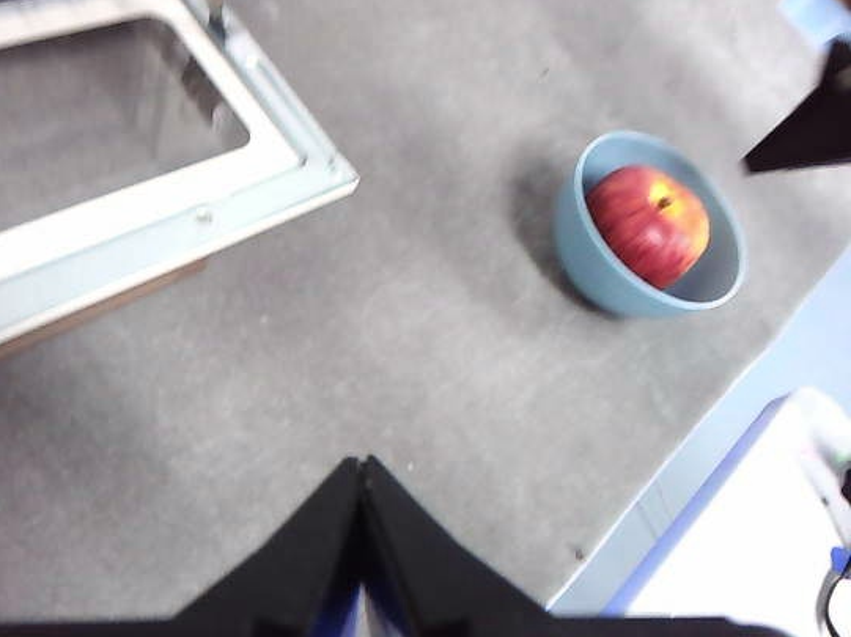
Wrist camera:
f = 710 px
Query: Relative to the gripper, how far over to the left or right is the red apple @ 647,220?
a. 16.5 centimetres to the left
b. 16.5 centimetres to the right
Result: b
Query: With respect to the gripper, is the blue bowl @ 584,249 located on the left or on the right?
a. left
b. right
Result: b
Query: What's the approach-axis offset to the blue bowl @ 584,249 from the fingertips?
a. 15.6 centimetres
b. 29.9 centimetres
Result: b
Query: find the forward offset of the red apple @ 647,220 from the fingertips along the gripper's pointing direction
a. 30.7 centimetres
b. 15.5 centimetres
c. 7.9 centimetres
d. 60.6 centimetres
Result: a
